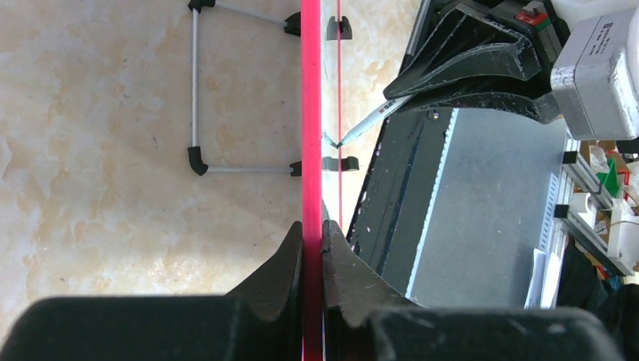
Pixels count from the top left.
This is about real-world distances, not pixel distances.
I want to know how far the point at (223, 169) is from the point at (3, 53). About 17.4 centimetres
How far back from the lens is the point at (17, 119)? About 25.4 centimetres
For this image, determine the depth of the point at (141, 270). About 30.2 centimetres
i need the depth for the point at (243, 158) About 35.9 centimetres
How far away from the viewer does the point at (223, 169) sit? About 34.7 centimetres
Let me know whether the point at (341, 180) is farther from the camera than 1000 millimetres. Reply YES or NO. NO
